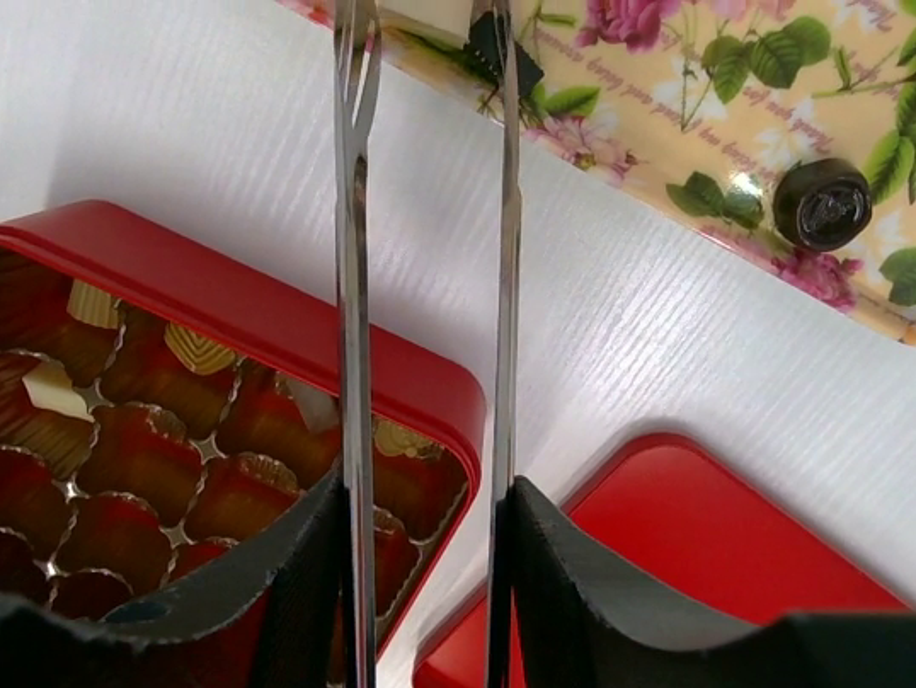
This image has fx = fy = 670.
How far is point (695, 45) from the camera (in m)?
0.204
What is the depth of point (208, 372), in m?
0.251
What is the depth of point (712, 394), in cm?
25.7
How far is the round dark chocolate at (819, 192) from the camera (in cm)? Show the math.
True size ≈ 2.8 cm
Opposite edges: (815, 162), (829, 250)
Size in pixels = sqrt((829 - 815)^2 + (250 - 162)^2) = 89 px
Depth = focal length * true size / size in pixels = 670 * 2.8 / 89 = 21.1 cm
